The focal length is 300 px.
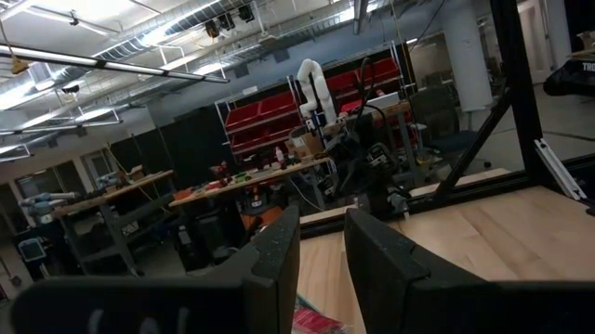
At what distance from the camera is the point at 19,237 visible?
309.4 centimetres

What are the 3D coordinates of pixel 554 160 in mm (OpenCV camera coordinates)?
(532, -18, 621)

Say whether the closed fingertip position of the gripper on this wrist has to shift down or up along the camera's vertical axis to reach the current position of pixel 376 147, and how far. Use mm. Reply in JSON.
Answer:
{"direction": "up", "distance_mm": 66}

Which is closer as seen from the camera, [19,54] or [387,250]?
[387,250]

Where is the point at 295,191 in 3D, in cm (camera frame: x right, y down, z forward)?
(-5.0, 24.5, 338.7)

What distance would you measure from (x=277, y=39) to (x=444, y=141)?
2.872 metres

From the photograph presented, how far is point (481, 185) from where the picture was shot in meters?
0.729

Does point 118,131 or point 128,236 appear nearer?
point 128,236

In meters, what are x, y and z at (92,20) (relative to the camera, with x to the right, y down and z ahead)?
(-2.334, -1.681, 3.354)

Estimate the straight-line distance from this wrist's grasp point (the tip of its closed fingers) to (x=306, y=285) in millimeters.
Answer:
504

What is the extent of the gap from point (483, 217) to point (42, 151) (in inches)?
220.15

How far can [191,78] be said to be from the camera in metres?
4.747

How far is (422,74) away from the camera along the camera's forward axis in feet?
13.625

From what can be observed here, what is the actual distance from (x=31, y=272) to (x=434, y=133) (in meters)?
4.576

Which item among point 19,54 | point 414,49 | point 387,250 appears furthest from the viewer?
point 414,49

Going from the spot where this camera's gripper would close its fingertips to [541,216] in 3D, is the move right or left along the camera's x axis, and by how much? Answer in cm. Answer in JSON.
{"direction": "right", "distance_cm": 43.7}

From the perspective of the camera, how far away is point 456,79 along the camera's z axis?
4069mm

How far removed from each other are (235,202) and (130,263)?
50.55 inches

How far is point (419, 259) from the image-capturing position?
0.067m

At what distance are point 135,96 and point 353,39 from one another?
3.502 metres

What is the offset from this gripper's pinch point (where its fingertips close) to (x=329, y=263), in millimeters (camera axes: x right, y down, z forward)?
(52, 176, 518)

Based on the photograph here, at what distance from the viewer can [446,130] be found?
3.418m

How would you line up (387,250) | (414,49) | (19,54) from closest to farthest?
(387,250) → (19,54) → (414,49)

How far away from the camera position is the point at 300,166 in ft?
9.568

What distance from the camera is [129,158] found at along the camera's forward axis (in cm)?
430.7

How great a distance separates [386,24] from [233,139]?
2.845 meters

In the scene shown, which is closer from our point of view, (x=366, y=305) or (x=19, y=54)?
(x=366, y=305)
